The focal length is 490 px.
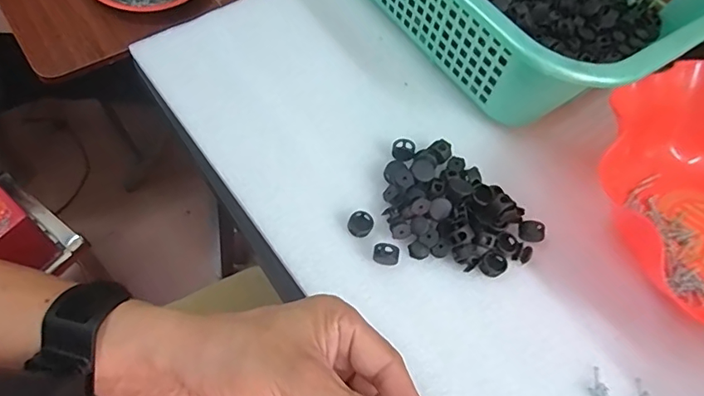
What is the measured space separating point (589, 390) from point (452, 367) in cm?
8.7

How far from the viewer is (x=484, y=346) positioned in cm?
34.5

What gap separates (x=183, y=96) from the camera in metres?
0.373

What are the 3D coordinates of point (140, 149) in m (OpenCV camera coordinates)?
(-0.484, -0.110, 1.058)

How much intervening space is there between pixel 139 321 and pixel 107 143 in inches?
35.91

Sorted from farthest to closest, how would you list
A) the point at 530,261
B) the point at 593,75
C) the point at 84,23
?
the point at 84,23
the point at 530,261
the point at 593,75

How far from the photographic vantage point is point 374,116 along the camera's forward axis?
1.330 feet

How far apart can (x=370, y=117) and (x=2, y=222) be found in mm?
506

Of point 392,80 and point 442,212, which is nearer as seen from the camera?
point 442,212

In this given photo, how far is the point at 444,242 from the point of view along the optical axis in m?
0.358

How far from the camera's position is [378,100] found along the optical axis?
415 millimetres

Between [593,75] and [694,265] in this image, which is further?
[694,265]

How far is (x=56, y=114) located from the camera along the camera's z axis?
36.23 inches

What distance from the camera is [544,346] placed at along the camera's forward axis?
353 mm

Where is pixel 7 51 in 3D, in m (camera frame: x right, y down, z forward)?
(-0.595, -0.253, 0.757)

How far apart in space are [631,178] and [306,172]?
0.258m

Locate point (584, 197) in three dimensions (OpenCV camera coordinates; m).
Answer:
(0.171, -0.002, 0.398)

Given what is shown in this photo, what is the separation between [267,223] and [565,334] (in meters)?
0.214

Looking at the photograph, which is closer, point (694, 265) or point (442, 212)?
point (442, 212)

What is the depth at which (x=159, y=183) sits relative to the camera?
3.594ft

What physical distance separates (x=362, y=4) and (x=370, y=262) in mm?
252

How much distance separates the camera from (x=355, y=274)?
1.134ft

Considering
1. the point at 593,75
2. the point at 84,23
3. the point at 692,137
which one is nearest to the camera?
the point at 593,75
